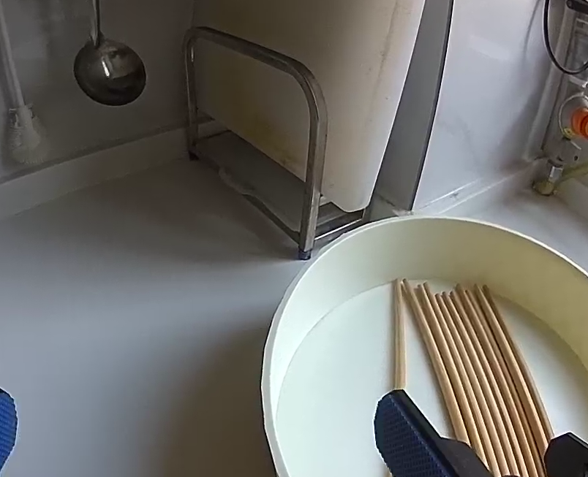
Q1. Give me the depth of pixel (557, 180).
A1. The depth is 52.0 centimeters.

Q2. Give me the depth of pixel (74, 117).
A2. The depth is 41.3 centimeters.

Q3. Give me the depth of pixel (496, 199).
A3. The depth is 49.8 centimeters.

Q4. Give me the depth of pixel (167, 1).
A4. The depth is 40.6 centimeters.

